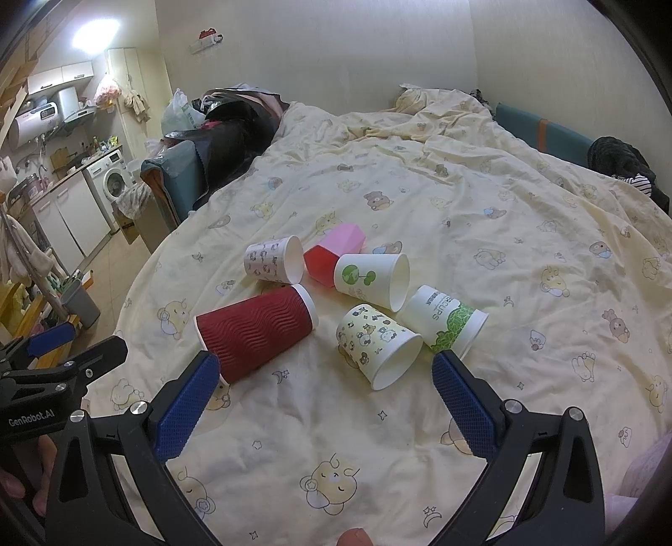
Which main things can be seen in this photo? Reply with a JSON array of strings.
["paper cups", "bed with a patterned cover", "gripper jaws with blue pads", "washing machine", "kitchen cabinets", "ceiling light", "plastic bag", "bin"]

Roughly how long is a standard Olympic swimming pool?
An Olympic swimming pool is 50 metres long.

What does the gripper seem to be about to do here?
It seems to be about to pick up or sort the items lying in front of it.

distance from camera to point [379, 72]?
About 116.1 cm

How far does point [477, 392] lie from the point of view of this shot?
About 7.2 cm

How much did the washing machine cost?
The photo doesn't show its price, so I can't tell.

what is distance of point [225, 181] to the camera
About 75.0 cm

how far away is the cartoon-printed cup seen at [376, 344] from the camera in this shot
About 22.9 cm

